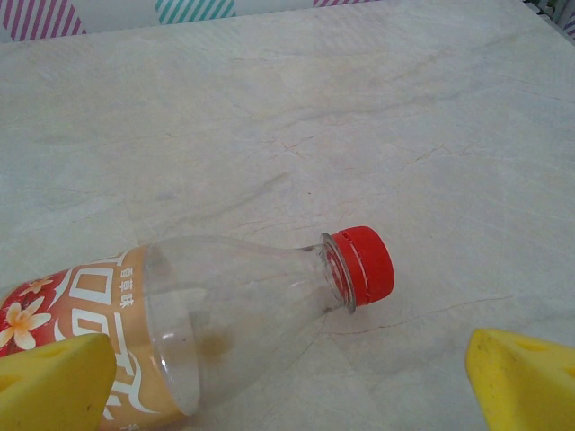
Query: With y pointing up, when moving the mouse from the pink-labelled bottle at x=168, y=314 to the red cap at x=362, y=247, is the vertical offset negative or positive?
Result: Positive.
Query: If the wrist camera rolled 180 degrees about its lens axis, on which side of the pink-labelled bottle at x=168, y=314 would the red cap at x=362, y=247 appear, left or right?
Result: Left.
Query: To guide a person at the camera from the red cap at x=362, y=247 to the pink-labelled bottle at x=168, y=314, do I say go right or left?
Result: Left.
Query: Suppose you tipped the photo onto its side so its top edge faced right. Which of the red cap at x=362, y=247 or the pink-labelled bottle at x=168, y=314 would sit nearer the left edge?
Result: The pink-labelled bottle.
